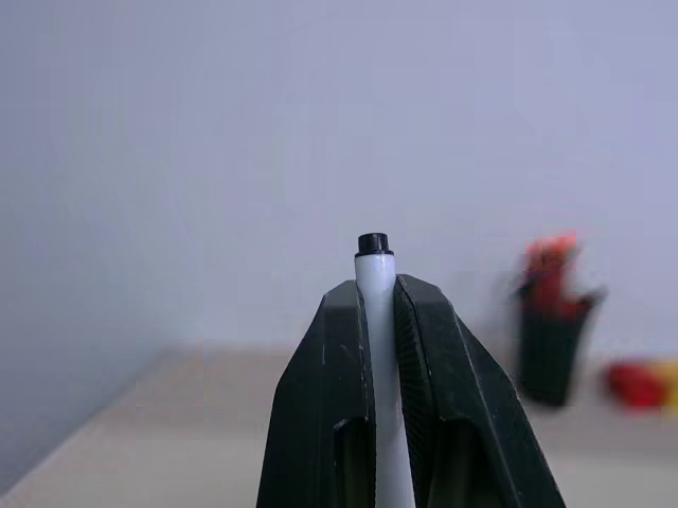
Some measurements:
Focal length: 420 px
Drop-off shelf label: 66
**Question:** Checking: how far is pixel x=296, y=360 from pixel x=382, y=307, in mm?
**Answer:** 30

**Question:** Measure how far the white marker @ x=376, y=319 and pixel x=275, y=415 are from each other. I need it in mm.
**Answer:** 37

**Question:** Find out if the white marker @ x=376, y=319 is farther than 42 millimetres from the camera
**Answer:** Yep

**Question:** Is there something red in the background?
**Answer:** Yes, there are red things on the right side of the background.

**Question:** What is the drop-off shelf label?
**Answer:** It is 66.

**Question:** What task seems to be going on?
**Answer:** The gripper seems to be holding a white pen-like object upright, perhaps to move it somewhere.

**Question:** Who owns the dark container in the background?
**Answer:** The photo can't show that.

